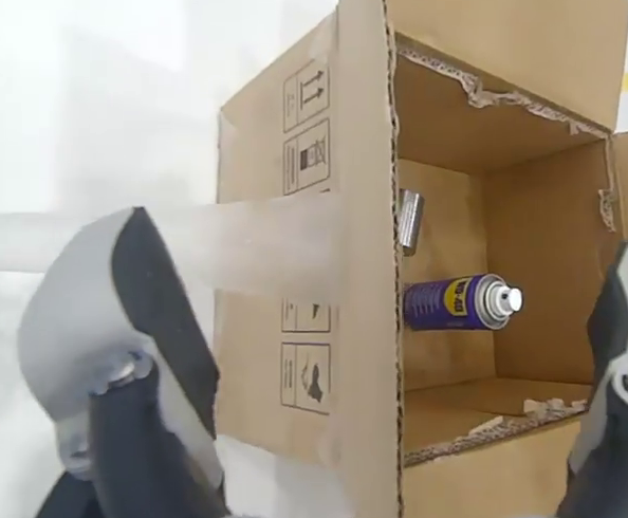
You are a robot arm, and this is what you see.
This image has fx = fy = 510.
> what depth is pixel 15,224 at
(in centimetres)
Around 31.7 centimetres
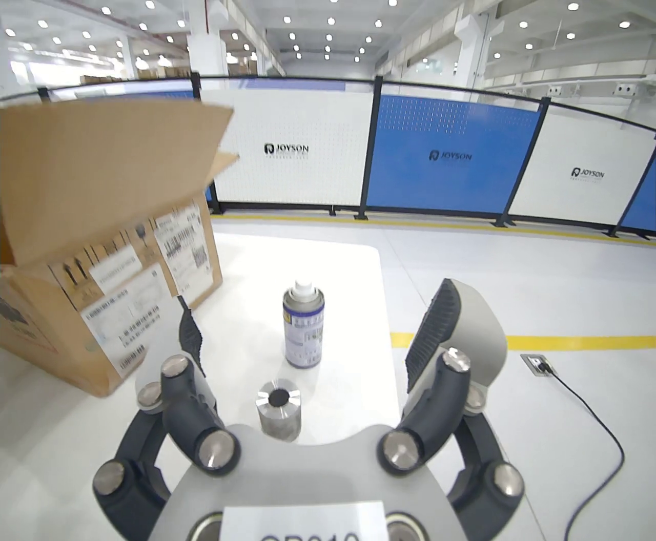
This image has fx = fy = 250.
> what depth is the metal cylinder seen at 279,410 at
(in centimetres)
Around 20.1 centimetres
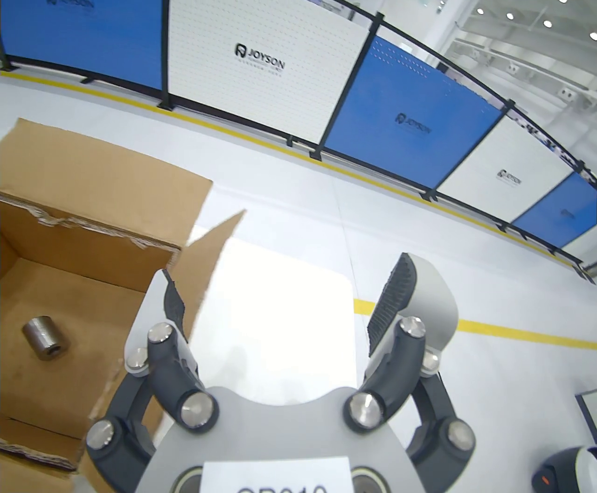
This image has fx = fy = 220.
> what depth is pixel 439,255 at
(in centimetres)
Around 194.9 centimetres
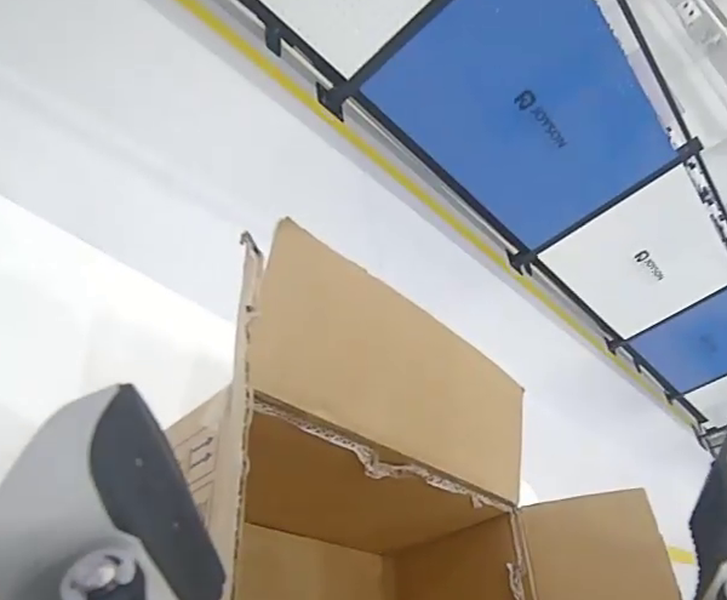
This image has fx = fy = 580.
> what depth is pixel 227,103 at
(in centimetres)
Around 200.9 centimetres
